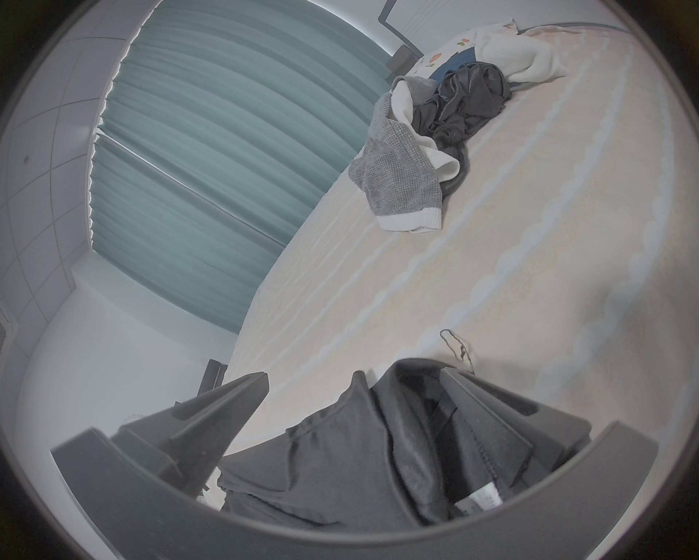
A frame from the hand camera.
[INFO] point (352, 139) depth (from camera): 118 centimetres
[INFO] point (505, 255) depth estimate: 12 centimetres
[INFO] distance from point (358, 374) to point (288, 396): 17 centimetres
